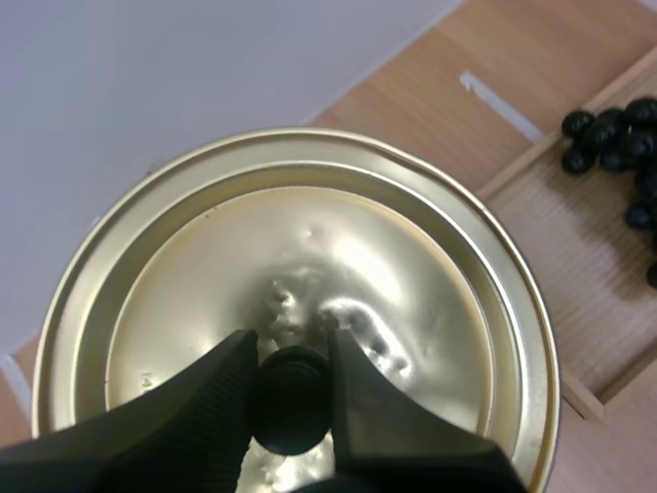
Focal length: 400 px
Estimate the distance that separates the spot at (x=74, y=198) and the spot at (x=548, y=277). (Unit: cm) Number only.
39.5
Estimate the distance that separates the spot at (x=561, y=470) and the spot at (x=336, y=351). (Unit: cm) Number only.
24.5
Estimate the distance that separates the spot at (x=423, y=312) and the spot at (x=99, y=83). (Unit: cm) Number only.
40.7
